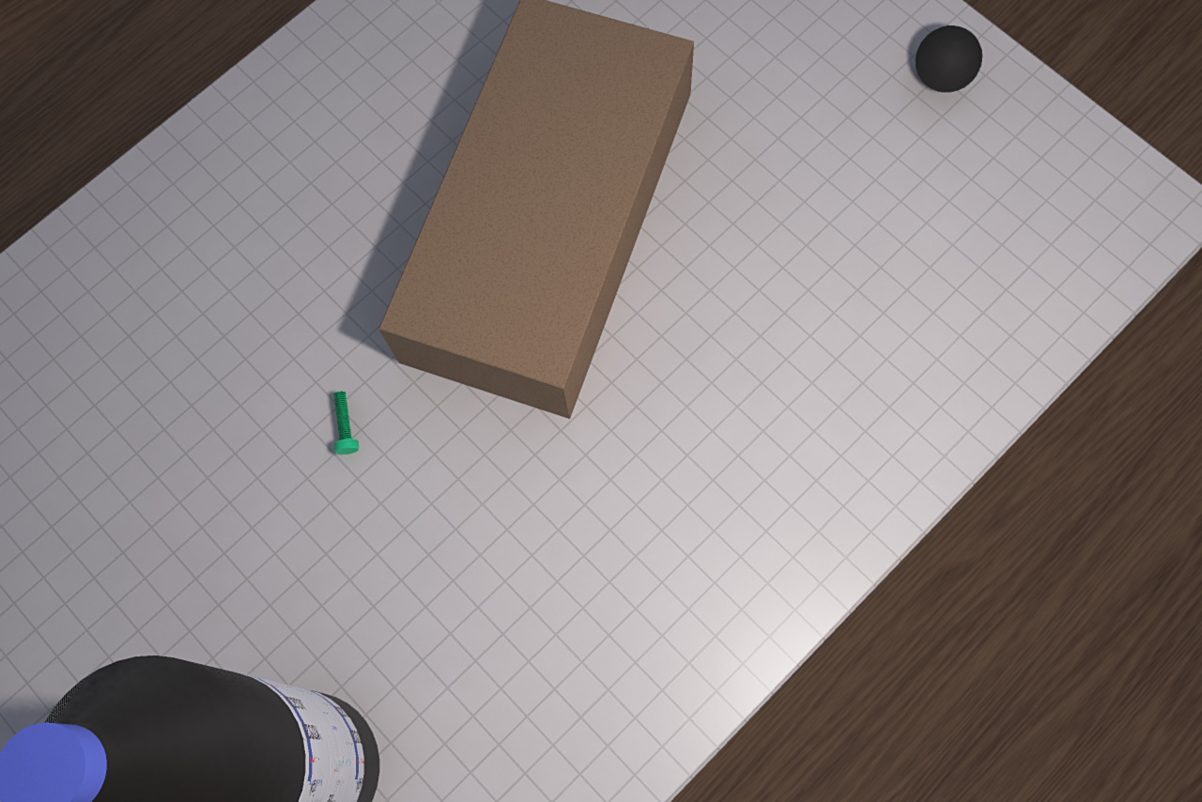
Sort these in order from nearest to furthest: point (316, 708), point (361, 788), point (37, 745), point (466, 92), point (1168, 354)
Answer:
point (37, 745)
point (316, 708)
point (361, 788)
point (466, 92)
point (1168, 354)

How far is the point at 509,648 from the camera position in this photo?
27.41 inches

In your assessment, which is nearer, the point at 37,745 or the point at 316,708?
the point at 37,745

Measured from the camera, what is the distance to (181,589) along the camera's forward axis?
2.343 ft

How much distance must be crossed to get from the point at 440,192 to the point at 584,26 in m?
0.145

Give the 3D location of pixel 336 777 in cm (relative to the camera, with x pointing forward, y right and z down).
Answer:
(58.4, -13.1, 18.7)

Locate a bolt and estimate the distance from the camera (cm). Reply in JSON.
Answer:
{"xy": [344, 426], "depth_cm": 73.0}

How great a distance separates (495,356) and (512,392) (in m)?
0.044

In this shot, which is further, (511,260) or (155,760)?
(511,260)

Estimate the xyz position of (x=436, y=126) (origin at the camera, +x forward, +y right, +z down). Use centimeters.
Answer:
(80.3, -11.2, -18.7)

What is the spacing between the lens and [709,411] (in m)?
0.735

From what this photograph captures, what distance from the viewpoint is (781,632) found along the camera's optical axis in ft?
2.275

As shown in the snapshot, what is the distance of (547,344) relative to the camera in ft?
2.250

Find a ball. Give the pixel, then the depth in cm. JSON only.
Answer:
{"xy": [948, 58], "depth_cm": 76.0}

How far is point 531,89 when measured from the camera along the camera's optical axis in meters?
0.737

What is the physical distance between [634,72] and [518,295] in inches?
6.49

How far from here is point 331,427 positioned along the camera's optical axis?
29.19 inches

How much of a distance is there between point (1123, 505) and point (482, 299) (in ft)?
3.522

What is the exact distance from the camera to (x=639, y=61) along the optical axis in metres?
0.740
